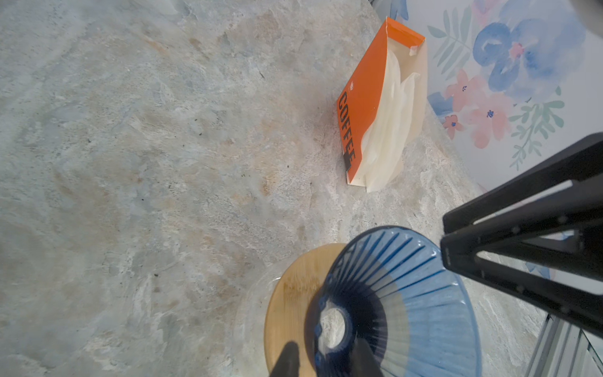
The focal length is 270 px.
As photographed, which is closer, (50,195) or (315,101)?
(50,195)

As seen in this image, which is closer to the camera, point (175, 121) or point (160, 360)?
point (160, 360)

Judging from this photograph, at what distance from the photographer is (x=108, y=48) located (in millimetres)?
293

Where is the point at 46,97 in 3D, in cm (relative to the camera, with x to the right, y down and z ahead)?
(-21.8, -7.3, 25.7)

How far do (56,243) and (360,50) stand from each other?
0.461 meters

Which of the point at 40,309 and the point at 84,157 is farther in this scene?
the point at 84,157

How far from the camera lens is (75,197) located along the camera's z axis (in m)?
0.239

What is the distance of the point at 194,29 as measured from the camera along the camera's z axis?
13.48 inches

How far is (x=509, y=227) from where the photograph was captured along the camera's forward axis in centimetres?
10.1

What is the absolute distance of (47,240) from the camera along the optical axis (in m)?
0.222

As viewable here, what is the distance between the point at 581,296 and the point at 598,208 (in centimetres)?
3.9

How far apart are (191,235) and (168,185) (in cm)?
5.0

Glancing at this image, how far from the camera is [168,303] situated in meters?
0.235

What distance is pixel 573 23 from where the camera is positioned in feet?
1.175

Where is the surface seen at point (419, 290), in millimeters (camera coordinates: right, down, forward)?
(69, 56, 146)

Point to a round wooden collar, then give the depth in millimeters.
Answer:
(289, 308), 152 millimeters

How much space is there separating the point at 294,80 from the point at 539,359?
0.570 m

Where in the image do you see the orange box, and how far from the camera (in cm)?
(359,110), 32.7 cm

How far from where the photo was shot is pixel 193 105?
0.307 meters
